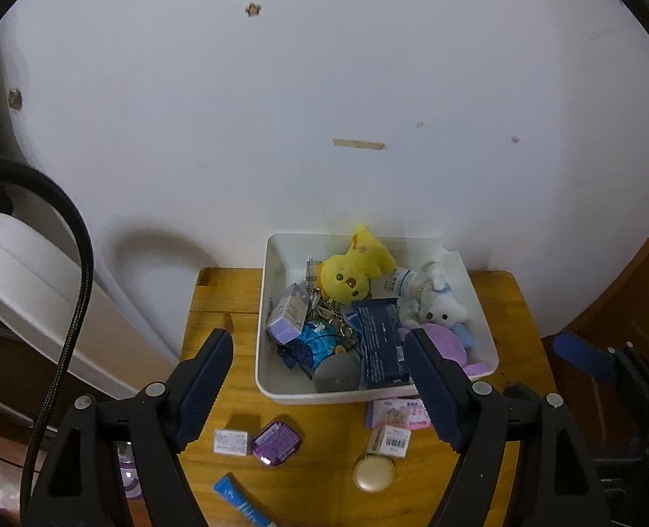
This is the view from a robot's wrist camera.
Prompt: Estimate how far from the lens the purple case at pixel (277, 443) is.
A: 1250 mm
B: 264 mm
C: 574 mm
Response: B: 264 mm

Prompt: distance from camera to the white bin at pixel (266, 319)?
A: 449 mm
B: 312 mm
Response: B: 312 mm

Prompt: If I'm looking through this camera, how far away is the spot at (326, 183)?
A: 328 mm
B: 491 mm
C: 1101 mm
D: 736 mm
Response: A: 328 mm

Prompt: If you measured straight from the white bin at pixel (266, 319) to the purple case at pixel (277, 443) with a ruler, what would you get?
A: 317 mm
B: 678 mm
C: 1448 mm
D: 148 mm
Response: D: 148 mm

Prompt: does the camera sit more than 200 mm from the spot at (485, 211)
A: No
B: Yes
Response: B: Yes

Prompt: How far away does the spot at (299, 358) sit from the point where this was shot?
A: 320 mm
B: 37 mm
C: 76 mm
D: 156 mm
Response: A: 320 mm

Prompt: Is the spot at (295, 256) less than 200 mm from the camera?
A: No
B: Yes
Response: A: No

